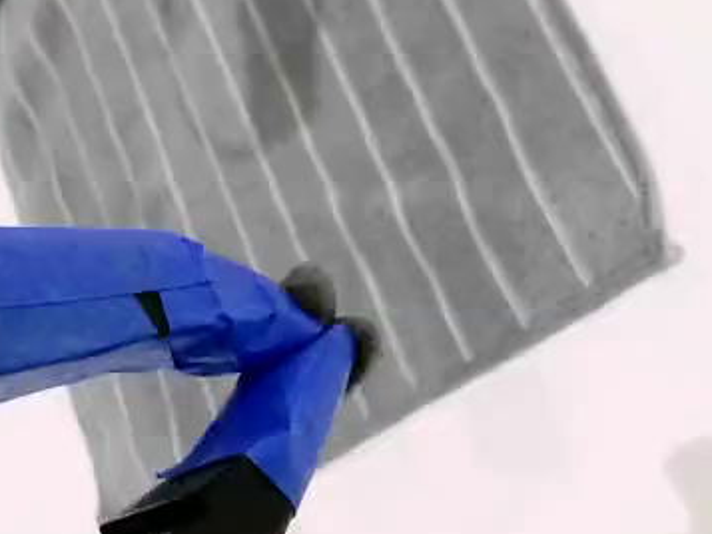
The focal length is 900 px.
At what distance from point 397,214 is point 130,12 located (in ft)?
0.666

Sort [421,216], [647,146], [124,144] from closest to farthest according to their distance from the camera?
[647,146]
[421,216]
[124,144]

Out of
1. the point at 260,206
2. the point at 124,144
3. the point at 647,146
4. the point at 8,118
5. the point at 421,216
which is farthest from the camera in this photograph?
the point at 8,118

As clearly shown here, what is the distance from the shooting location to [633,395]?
0.849 ft

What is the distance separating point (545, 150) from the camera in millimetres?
280

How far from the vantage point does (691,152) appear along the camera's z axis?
24.7 cm

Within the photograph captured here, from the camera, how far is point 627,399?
0.260 meters

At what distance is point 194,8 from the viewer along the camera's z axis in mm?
407

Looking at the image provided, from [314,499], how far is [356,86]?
6.23 inches

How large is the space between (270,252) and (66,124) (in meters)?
0.179

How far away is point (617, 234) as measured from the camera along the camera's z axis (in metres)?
0.263

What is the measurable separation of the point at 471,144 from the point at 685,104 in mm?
74

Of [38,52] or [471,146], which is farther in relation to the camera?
[38,52]

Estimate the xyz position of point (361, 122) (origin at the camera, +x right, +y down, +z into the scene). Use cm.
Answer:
(0.2, -5.4, 33.5)

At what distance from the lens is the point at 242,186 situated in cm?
38.3

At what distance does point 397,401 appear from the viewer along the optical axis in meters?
0.321

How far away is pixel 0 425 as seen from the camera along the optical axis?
1.663 ft

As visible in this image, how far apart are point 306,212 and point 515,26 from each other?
4.45 inches

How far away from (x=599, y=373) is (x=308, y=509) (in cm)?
13.9

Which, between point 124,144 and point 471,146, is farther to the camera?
point 124,144

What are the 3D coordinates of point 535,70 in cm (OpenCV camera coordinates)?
(5.7, -6.2, 28.3)

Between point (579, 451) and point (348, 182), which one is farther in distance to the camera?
point (348, 182)

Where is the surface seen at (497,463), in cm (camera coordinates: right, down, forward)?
(4.6, 6.4, 29.1)
